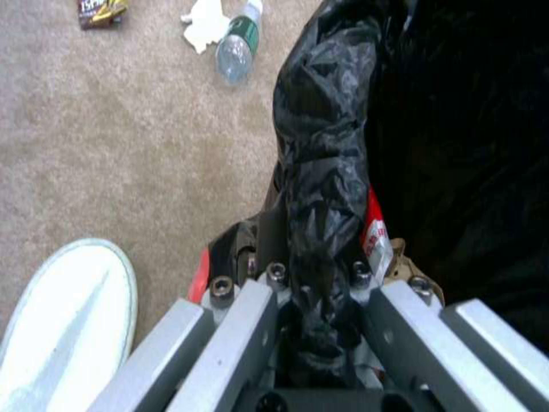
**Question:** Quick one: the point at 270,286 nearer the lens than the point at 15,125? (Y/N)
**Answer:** Y

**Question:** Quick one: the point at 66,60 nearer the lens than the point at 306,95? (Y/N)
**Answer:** N

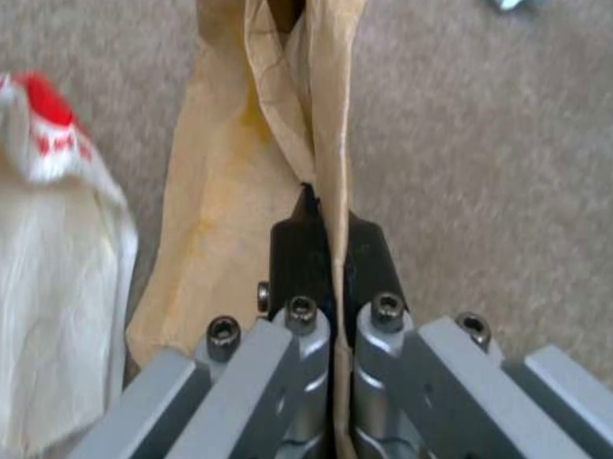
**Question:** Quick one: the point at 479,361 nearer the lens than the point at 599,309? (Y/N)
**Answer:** Y

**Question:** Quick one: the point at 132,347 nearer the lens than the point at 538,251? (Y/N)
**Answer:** Y

